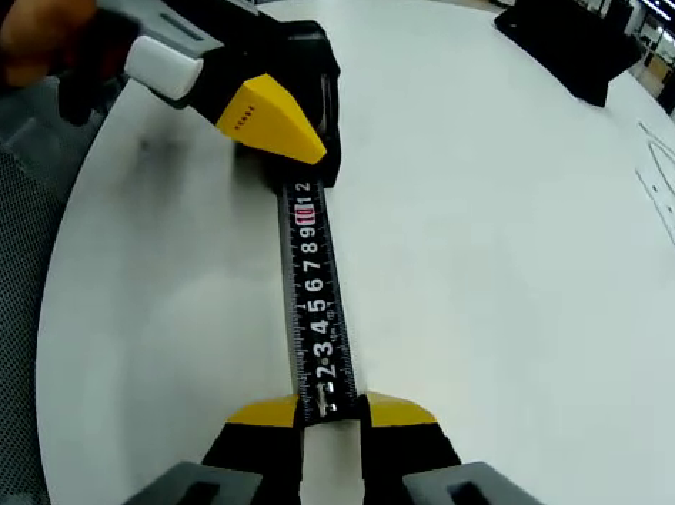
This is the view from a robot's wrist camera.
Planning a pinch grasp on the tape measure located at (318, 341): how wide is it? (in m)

Maybe 0.023 metres.

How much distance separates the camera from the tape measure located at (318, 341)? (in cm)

Roughly 12.0 centimetres.

